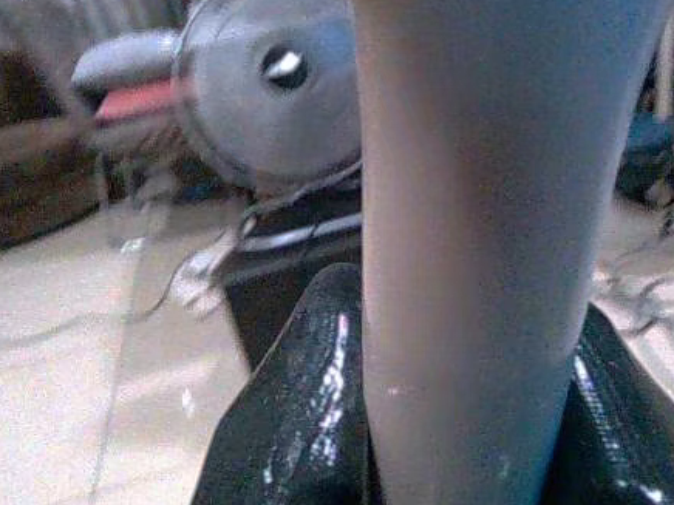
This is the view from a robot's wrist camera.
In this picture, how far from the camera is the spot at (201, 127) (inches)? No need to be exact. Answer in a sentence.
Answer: The camera is separated from the spot at (201, 127) by 45 in.
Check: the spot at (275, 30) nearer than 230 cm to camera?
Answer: yes
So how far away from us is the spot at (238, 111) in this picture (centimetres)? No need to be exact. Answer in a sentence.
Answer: The spot at (238, 111) has a depth from the camera of 112 cm.
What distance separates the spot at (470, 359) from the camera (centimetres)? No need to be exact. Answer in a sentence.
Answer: In this image, the depth of the spot at (470, 359) is roughly 5 cm.
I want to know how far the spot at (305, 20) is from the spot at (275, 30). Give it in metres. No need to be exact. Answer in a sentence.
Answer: The 3D distance between the spot at (305, 20) and the spot at (275, 30) comes to 0.05 m.
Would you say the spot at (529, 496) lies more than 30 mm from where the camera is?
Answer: yes
